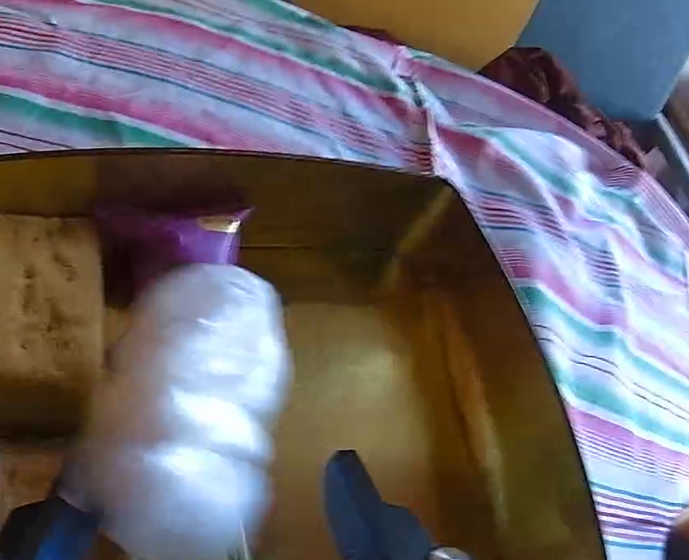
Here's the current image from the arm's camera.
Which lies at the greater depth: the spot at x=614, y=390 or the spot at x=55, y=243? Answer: spot at x=614, y=390
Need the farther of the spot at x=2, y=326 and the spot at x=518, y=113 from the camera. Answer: spot at x=518, y=113
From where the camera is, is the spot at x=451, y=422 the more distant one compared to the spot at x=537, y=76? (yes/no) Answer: No.
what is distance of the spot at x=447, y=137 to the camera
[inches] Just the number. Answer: 13.0
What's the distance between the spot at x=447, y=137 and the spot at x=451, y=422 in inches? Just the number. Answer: 7.8
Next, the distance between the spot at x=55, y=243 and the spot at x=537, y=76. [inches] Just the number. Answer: 24.0
